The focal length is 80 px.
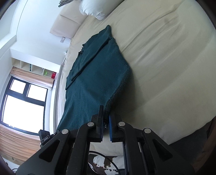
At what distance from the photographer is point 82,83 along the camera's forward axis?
386 mm

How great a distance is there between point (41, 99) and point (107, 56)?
2.887 m

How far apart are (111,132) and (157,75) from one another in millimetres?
146

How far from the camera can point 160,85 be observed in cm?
14.1

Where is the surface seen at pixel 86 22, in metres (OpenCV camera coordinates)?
(-0.333, -1.123, 1.126)

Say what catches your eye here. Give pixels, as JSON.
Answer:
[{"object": "window", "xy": [23, 105]}]

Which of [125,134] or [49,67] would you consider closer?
[125,134]

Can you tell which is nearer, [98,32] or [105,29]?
[105,29]

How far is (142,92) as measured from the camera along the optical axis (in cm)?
16.8

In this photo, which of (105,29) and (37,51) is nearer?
(105,29)

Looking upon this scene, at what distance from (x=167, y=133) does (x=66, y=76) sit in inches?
32.72

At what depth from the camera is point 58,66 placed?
2.119 m

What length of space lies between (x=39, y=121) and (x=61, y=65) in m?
1.838

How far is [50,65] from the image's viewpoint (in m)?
2.011

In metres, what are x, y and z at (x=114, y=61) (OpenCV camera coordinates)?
(0.029, -0.078, 0.253)

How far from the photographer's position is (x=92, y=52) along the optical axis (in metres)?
0.391

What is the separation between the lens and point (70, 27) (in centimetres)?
143.8

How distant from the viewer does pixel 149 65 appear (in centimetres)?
17.0
